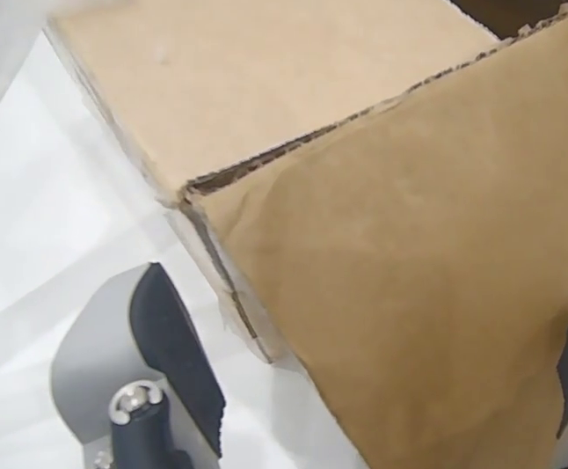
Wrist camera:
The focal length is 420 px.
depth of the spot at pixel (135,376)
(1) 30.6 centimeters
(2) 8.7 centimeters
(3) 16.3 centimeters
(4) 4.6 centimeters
2
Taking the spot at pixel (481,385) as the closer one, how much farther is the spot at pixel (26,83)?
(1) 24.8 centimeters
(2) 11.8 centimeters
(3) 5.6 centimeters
1
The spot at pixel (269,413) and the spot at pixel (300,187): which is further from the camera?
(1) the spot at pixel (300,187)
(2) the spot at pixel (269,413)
2
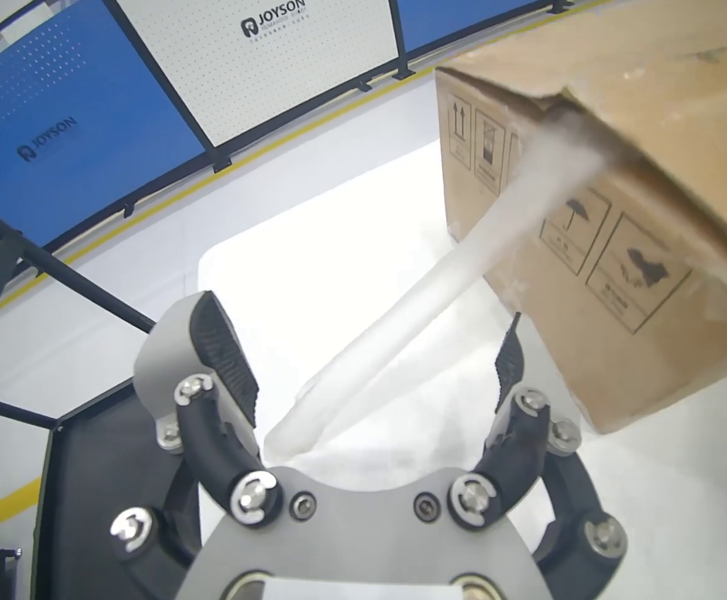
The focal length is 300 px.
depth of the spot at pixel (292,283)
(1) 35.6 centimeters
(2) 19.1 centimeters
1
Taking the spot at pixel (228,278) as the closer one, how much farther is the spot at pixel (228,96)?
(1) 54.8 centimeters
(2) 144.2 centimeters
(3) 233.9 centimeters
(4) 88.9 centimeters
2
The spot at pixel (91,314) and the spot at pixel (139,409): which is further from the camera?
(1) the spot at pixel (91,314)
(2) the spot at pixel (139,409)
1
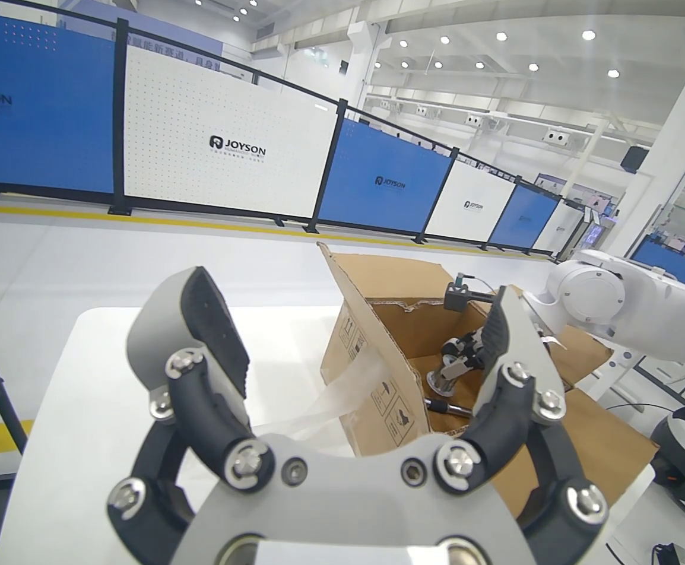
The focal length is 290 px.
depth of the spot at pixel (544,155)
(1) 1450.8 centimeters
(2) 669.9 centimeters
2
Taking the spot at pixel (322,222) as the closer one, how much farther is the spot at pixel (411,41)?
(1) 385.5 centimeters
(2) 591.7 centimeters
1
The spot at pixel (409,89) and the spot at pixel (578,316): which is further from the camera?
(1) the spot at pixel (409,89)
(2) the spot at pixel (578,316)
1
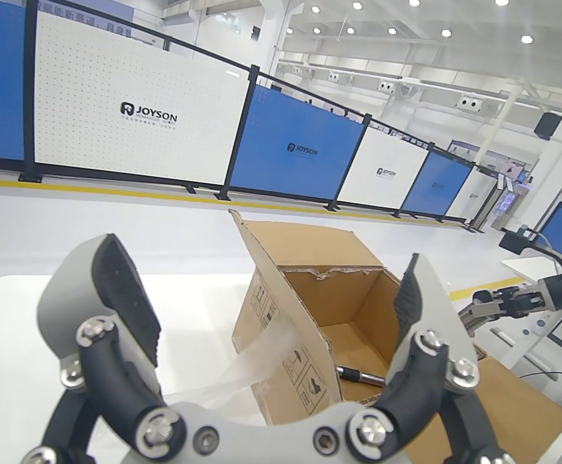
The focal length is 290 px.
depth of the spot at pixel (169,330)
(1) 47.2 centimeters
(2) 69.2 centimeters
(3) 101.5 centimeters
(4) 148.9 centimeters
1
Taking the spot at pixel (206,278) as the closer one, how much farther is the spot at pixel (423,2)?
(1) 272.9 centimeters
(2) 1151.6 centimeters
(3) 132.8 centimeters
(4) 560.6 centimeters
4
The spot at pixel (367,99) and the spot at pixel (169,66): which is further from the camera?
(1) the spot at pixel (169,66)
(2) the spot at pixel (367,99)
2
